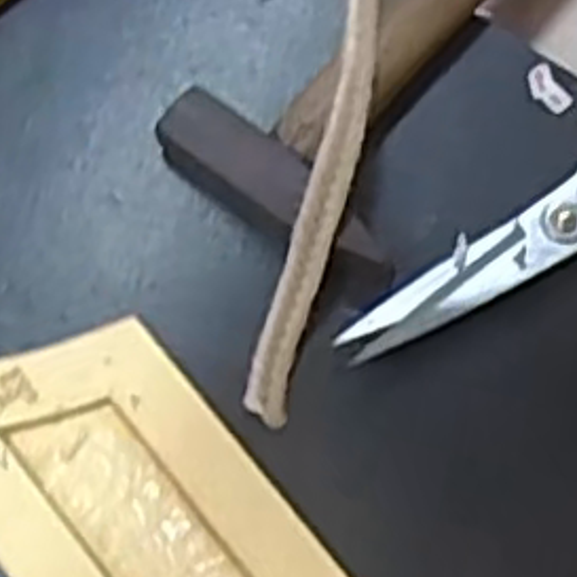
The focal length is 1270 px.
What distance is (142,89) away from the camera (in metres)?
0.398

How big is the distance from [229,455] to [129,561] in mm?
39

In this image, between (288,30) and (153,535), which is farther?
(288,30)

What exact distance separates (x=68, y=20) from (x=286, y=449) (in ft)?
0.509

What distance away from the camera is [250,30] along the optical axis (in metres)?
0.405

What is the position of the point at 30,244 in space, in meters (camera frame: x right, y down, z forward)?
(-0.077, -0.014, 0.383)

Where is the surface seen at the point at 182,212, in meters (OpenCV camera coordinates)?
(-0.032, -0.023, 0.385)

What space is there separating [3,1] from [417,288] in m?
0.165

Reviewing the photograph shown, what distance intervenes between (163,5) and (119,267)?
91mm

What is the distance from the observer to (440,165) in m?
0.393

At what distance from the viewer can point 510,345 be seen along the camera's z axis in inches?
14.86

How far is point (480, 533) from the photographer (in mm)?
371

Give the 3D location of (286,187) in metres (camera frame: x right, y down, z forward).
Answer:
(-0.001, -0.030, 0.371)

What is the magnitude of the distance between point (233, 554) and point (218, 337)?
0.201 ft

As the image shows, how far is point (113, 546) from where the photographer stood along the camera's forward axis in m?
0.354

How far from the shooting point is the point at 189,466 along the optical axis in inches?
14.18

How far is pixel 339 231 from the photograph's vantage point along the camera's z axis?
14.36 inches

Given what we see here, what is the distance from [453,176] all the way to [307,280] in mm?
62

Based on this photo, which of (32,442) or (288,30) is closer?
(32,442)

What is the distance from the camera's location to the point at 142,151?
39.1 cm
